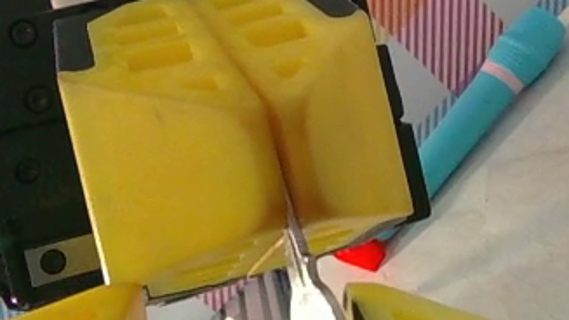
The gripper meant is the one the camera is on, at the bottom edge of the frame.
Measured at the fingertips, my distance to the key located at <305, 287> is 1 centimeter.
